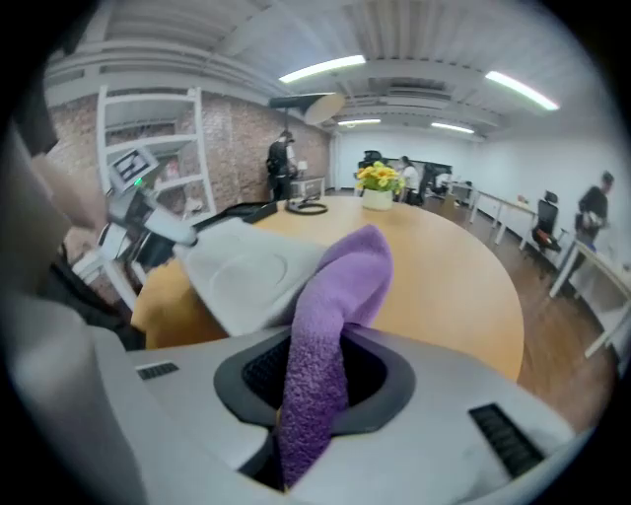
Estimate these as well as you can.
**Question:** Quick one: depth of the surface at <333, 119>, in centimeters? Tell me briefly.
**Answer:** The depth of the surface at <333, 119> is 393 cm.

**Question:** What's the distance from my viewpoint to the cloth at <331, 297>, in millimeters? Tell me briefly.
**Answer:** The camera is separated from the cloth at <331, 297> by 87 mm.

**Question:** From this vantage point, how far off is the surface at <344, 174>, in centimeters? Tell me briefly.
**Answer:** The surface at <344, 174> appears at a camera distance of 529 cm.

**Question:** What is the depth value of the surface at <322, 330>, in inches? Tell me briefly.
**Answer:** The camera is separated from the surface at <322, 330> by 3 in.

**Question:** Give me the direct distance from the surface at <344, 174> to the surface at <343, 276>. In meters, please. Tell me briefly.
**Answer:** The surface at <344, 174> and the surface at <343, 276> are 6.03 m apart.

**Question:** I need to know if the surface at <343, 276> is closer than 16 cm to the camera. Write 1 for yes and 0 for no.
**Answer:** 1

